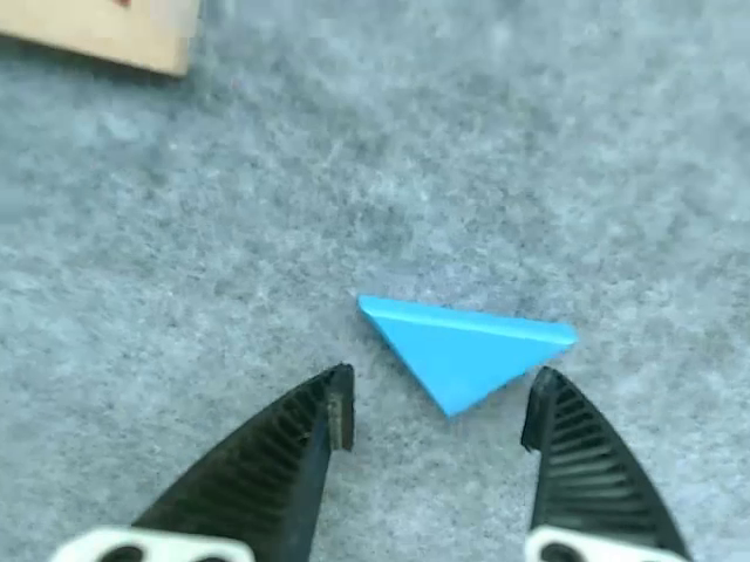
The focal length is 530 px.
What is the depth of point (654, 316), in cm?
11.9
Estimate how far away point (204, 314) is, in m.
0.119
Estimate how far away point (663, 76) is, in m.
0.103
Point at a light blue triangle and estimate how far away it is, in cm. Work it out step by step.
Position in the image: (464, 348)
Opposite edges: (453, 415), (468, 312)
Size in the image = sqrt((468 - 453)^2 + (415 - 312)^2) = 104 px
Real size: about 2.4 cm
Depth = focal length * real size / size in the image = 530 * 2.4 / 104 = 12.2 cm
